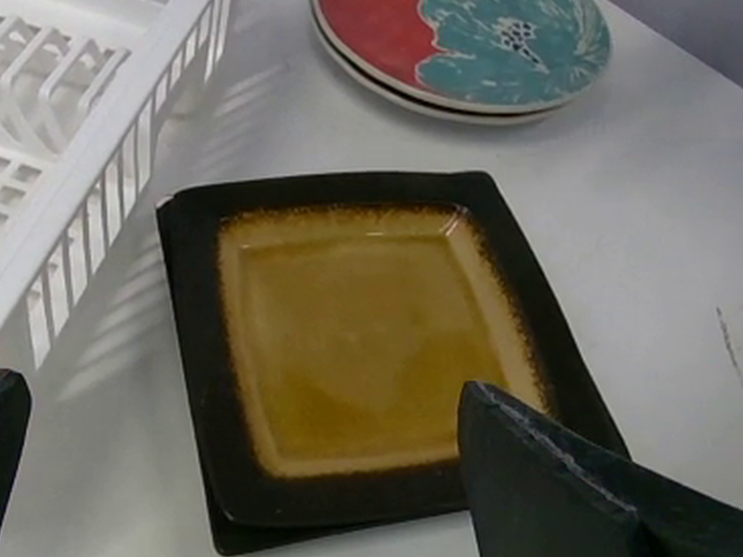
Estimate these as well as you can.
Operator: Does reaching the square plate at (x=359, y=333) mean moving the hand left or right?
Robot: Right
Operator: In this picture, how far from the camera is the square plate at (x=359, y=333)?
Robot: Roughly 418 millimeters
